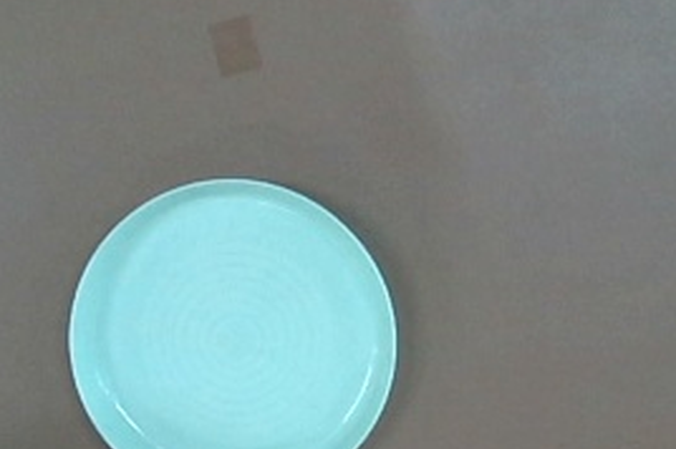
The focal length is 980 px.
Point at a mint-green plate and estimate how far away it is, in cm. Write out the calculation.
Position in the image: (233, 311)
Endpoints: (89, 413), (377, 269)
Size in the image = √((377 - 89)² + (413 - 269)²) = 322 px
Actual size ≈ 18.8 cm
Distance = focal length · actual size / size in the image = 980 · 18.8 / 322 = 57.2 cm
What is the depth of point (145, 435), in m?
0.573
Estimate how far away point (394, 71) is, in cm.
54.7
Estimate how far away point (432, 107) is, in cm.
54.9
